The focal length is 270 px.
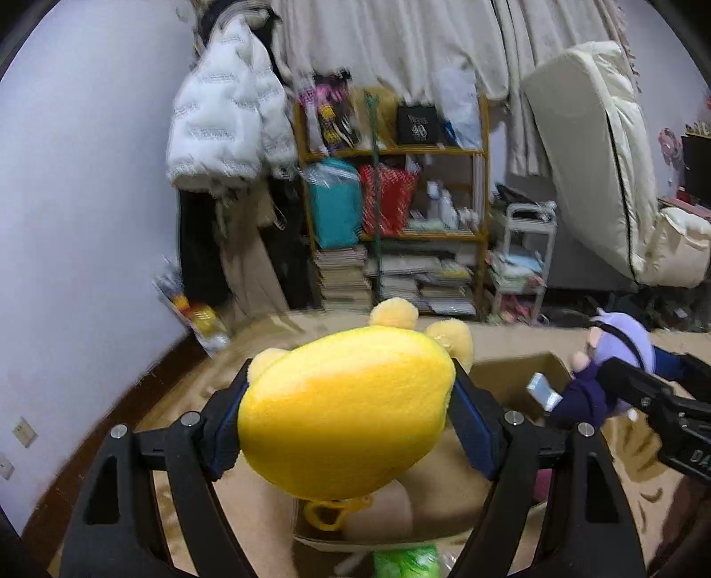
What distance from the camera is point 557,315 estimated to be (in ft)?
3.458

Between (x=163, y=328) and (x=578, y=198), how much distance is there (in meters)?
1.701

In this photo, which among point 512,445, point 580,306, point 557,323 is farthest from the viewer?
point 580,306

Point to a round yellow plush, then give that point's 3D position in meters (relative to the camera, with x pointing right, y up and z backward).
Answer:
(347, 409), at (-0.001, -0.036, -0.077)

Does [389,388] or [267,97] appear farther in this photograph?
[267,97]

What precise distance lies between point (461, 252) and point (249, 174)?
2.794ft

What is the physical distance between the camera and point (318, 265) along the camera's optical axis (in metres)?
1.085

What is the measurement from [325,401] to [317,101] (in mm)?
989

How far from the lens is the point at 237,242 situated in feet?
3.181

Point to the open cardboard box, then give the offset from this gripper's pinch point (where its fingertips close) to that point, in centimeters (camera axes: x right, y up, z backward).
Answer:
[516, 378], offset (17.0, -5.7, -10.6)

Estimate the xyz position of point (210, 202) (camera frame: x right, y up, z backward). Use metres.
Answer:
(-0.499, 0.309, -0.847)

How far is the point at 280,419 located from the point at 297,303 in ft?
3.708

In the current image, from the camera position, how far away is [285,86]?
0.907 meters

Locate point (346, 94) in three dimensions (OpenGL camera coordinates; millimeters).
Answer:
(-20, 729, -833)

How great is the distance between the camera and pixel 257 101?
0.682 metres

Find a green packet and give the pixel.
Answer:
(405, 563)

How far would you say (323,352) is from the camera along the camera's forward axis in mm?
83

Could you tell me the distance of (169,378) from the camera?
98.6cm

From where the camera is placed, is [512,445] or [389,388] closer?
[512,445]

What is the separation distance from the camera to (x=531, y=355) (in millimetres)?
223
